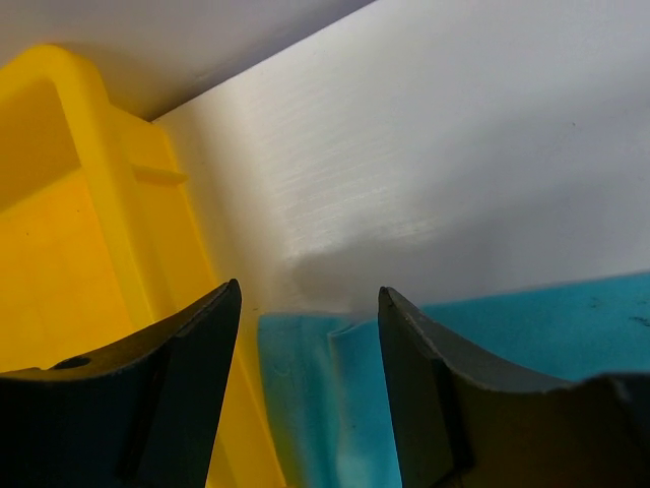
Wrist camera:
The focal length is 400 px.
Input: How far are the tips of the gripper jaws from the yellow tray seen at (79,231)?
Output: Estimated at 12.7 centimetres.
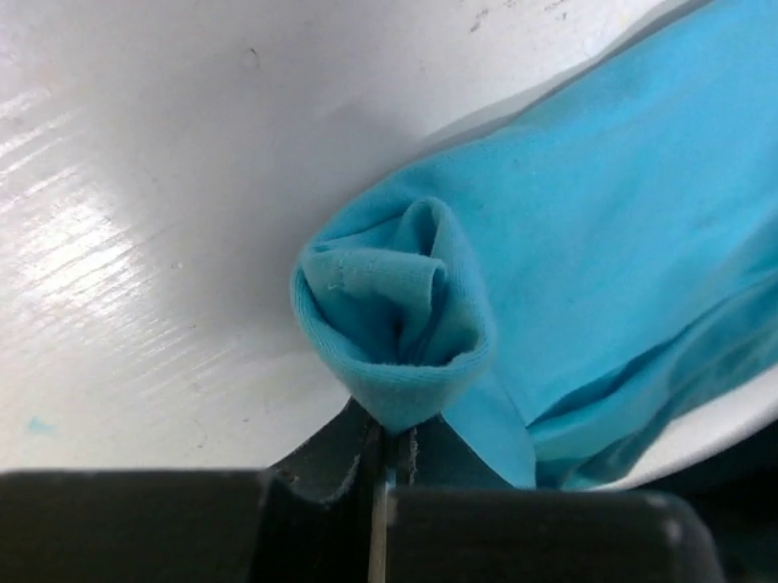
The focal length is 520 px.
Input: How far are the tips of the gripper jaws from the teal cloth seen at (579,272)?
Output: Estimated at 7.0 centimetres.
